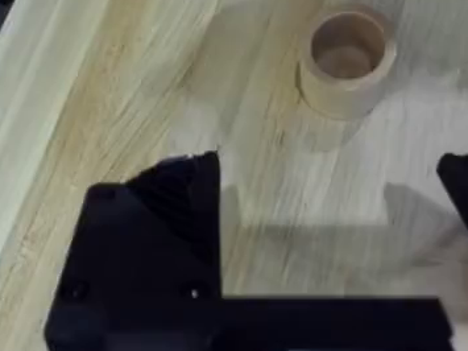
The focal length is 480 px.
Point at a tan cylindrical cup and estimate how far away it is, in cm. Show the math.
Position in the image: (347, 56)
Endpoints: (348, 12), (348, 118)
Apparent size = 118 − 12 = 106 px
Actual size ≈ 6.9 cm
Distance = focal length × actual size / apparent size = 480 × 6.9 / 106 = 31.2 cm
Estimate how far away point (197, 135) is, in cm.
35.3
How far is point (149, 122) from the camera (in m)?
0.363
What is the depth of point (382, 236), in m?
0.309
